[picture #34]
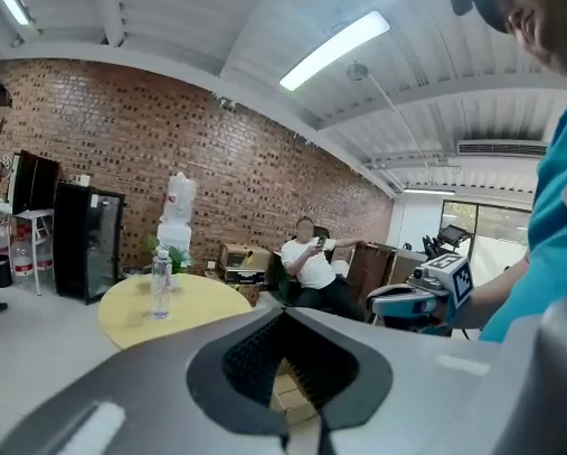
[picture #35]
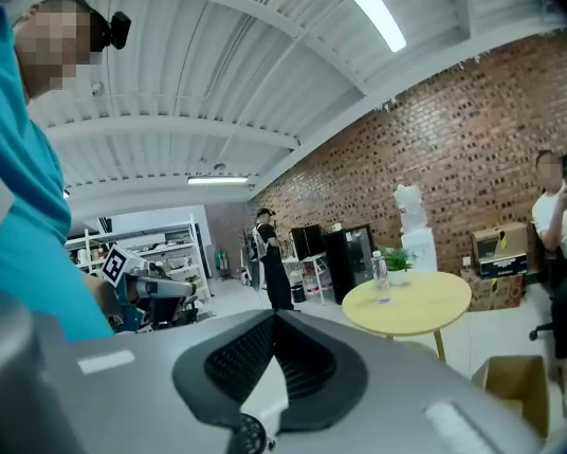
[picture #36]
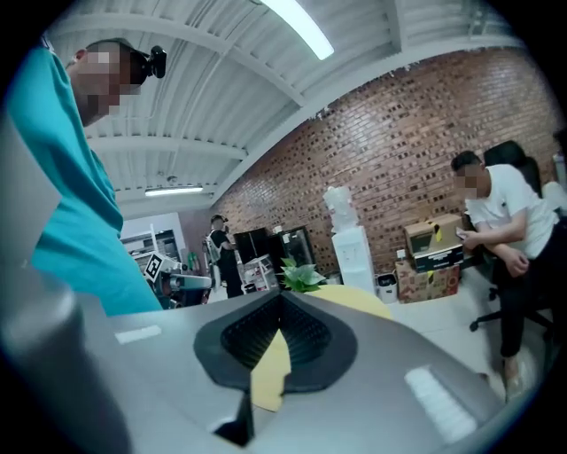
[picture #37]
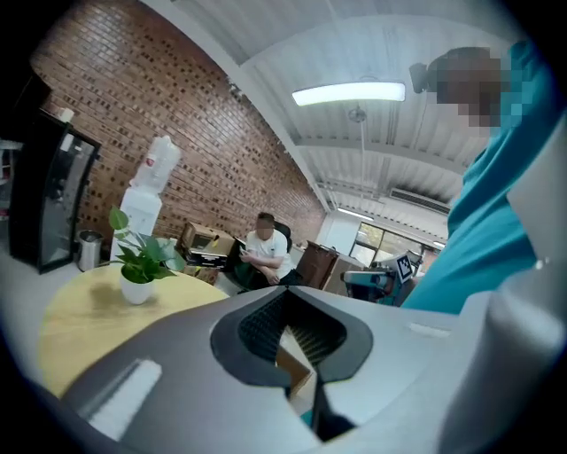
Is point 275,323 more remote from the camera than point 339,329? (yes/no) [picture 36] Yes.
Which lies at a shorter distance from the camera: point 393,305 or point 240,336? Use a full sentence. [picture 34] Of point 393,305 and point 240,336, the camera is closer to point 240,336.
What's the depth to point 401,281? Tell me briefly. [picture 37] Point 401,281 appears at a camera distance of 9.9 inches.
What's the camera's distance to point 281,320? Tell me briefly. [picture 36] Measured from the camera, point 281,320 is 3.7 inches away.
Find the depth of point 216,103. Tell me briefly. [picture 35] The depth of point 216,103 is 90.9 inches.
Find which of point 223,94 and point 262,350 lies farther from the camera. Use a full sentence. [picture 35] Of point 223,94 and point 262,350, the one farther from the camera is point 223,94.
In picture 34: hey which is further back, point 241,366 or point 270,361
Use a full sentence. Comparing point 241,366 with point 270,361, the object at greater depth is point 270,361.
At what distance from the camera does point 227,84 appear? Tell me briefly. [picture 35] Point 227,84 is at a depth of 77.9 inches.
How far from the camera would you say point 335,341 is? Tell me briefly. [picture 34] Point 335,341 appears at a camera distance of 2.7 inches.
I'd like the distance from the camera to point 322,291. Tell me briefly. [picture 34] The camera's distance to point 322,291 comes out to 63.3 inches.
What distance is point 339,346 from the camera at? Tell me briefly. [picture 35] The distance between the lens and point 339,346 is 2.2 inches.
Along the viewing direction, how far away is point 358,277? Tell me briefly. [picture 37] The camera sees point 358,277 at a depth of 10.8 inches.
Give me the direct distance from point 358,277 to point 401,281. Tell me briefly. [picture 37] The distance separating point 358,277 and point 401,281 is roughly 4.7 inches.
